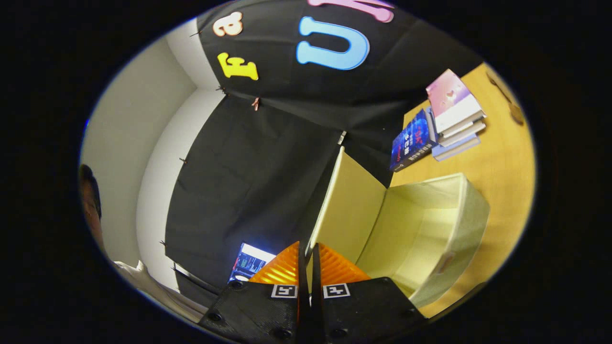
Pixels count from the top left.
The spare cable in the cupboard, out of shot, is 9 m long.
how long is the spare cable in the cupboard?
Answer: The spare cable is 9 m long.
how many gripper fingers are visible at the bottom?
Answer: two
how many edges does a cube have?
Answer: 12 edges
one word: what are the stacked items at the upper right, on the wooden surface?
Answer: books
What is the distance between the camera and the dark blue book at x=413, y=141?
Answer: 0.434 m
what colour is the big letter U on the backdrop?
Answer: light blue
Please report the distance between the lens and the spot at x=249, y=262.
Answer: 0.803 m
